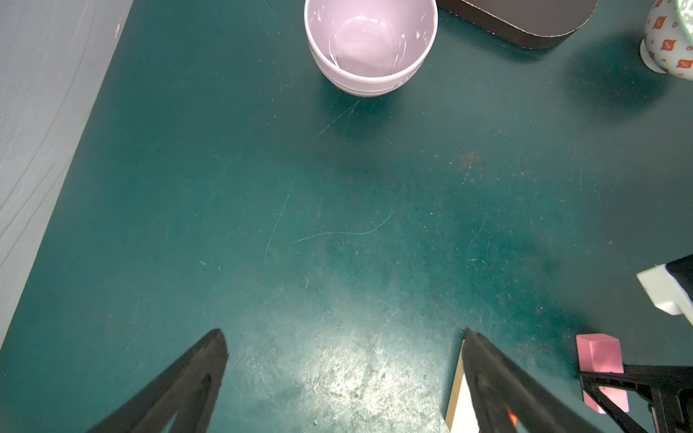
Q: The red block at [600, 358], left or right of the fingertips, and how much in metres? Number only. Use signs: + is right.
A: 0.238
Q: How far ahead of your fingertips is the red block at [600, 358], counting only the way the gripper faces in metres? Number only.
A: 0.080
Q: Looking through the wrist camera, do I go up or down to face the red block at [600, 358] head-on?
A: down
